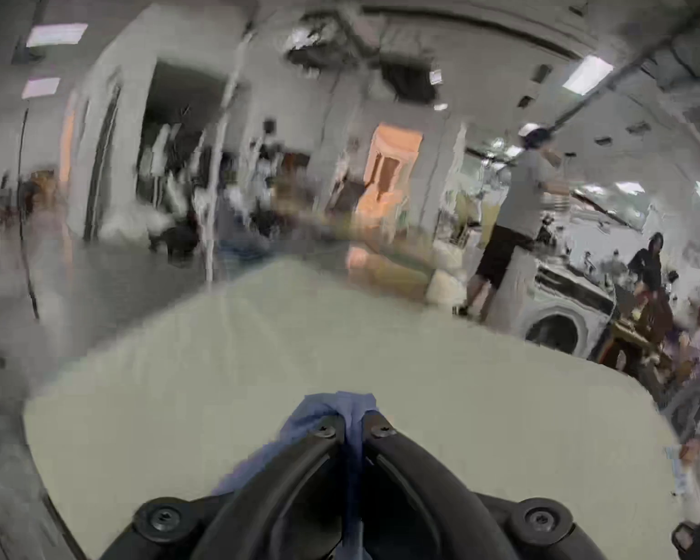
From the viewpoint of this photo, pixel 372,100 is 5.3 m away.
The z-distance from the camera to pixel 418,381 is 0.6 m.
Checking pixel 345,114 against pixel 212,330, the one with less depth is pixel 212,330.
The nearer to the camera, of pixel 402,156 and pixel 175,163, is pixel 175,163.
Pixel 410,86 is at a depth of 4.3 m.
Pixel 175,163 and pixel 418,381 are 2.8 m apart.
